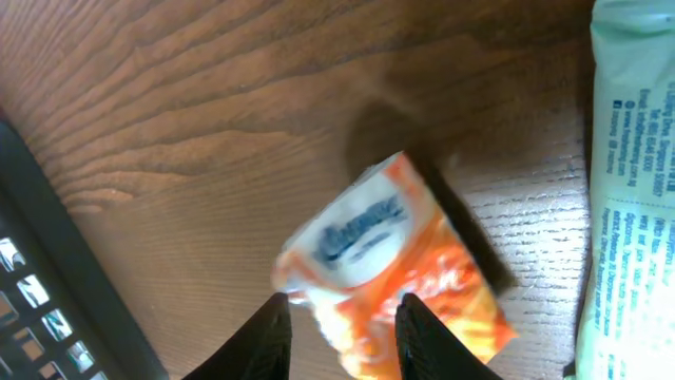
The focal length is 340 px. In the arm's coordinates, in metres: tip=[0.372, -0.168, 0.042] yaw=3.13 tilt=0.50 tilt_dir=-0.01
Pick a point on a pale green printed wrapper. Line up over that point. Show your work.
Pale green printed wrapper: at (633, 190)
Where the gripper would land: (364, 275)
Error right in the picture ≈ 0.059 m
Error up in the picture ≈ 0.041 m
Picture right, in the arm's axes = (cos(yaw), sin(yaw)) = (cos(3.13), sin(3.13)) = (-1.000, 0.012)
Picture up, in the arm's axes = (-sin(yaw), cos(yaw)) = (-0.012, -1.000)
Move = error right * picture right + error up * picture up = 0.059 * (-1.000, 0.012) + 0.041 * (-0.012, -1.000) = (-0.059, -0.040) m
Target = tip + move = (0.372, -0.168) + (-0.059, -0.040) = (0.313, -0.208) m
Length of the move = sqrt((-0.059)^2 + (-0.040)^2) = 0.071 m
Already lined up (within 0.02 m)? 0.071 >= 0.02, so no
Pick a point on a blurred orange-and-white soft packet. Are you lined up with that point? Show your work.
Blurred orange-and-white soft packet: at (392, 265)
Where the gripper would land: (364, 275)
Error right in the picture ≈ 0.007 m
Error up in the picture ≈ 0.003 m
Picture right, in the arm's axes = (cos(yaw), sin(yaw)) = (cos(3.13), sin(3.13)) = (-1.000, 0.012)
Picture up, in the arm's axes = (-sin(yaw), cos(yaw)) = (-0.012, -1.000)
Move = error right * picture right + error up * picture up = 0.007 * (-1.000, 0.012) + 0.003 * (-0.012, -1.000) = (-0.007, -0.003) m
Target = tip + move = (0.372, -0.168) + (-0.007, -0.003) = (0.365, -0.171) m
Length of the move = sqrt((-0.007)^2 + (-0.003)^2) = 0.008 m
Lined up (within 0.02 m)? 0.008 < 0.02, so yes
